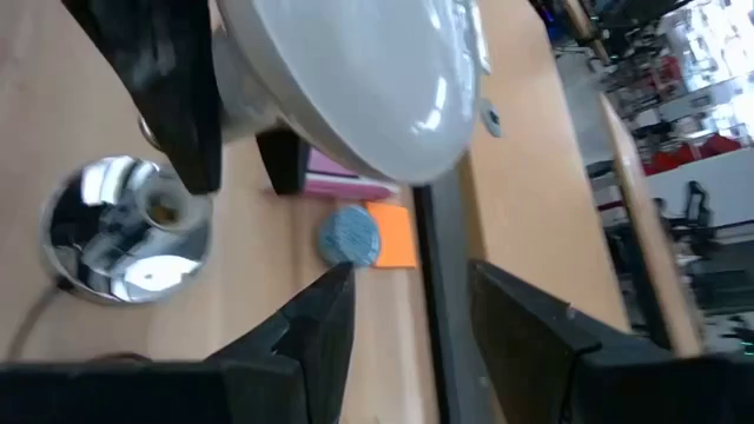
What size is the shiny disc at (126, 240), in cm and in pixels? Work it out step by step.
Actual size ~ 10.5 cm
Endpoints: (126, 156), (126, 302)
Apparent size = 302 - 156 = 146 px
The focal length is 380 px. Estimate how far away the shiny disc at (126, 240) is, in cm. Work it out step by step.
Depth = focal length * actual size / apparent size = 380 * 10.5 / 146 = 27.3 cm
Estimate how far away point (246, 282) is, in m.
0.325
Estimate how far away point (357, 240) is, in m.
0.385
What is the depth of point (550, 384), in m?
0.065
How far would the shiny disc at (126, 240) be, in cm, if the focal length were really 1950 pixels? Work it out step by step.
Depth = focal length * actual size / apparent size = 1950 * 10.5 / 146 = 140.2 cm
